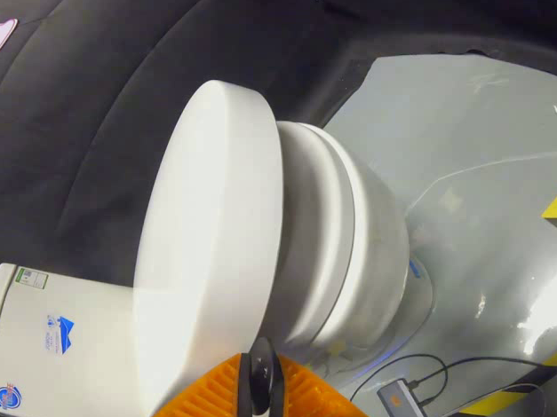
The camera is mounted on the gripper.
> Check which of the tank near (58, 350) and the booth wall near (75, 88) is farther from the camera.
the booth wall
> Can you measure the tank near (58, 350) to the booth wall near (75, 88)?
753 mm or so.
> Say which is nearer to the lens: the surface at (154, 72) or the surface at (477, 215).
The surface at (477, 215) is closer to the camera.
> Estimate the distance that separates the surface at (477, 215) and the surface at (154, 72).
Best guess: 907 mm.
> Compared with the surface at (190, 47), is the surface at (484, 269) closer to the camera? (Y/N)
Y
> Which of these is closer to the viewer: the surface at (67, 338) or the surface at (83, 290)?
The surface at (67, 338) sits closer.
> How far does the surface at (490, 167) lie from the point of view of this shot?
Depth: 457 mm.
> Estimate the true distance between the surface at (67, 338) and the surface at (83, 290).
roughly 138 mm
